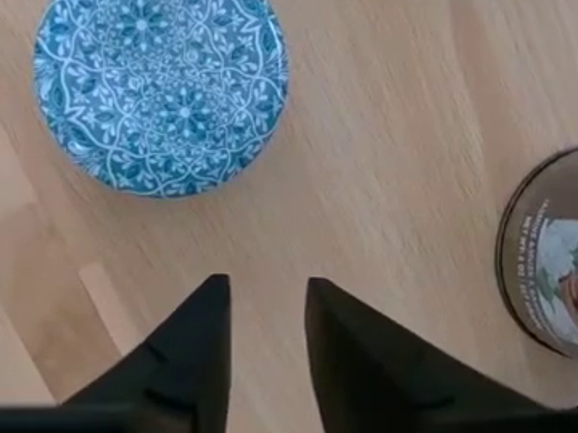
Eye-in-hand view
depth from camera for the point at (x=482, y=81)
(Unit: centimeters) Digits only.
18.3
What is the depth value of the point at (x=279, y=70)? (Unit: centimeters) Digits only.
11.9
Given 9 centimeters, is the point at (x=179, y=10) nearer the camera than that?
no
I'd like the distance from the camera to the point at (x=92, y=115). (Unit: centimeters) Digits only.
10.8
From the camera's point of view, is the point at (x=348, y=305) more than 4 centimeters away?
yes
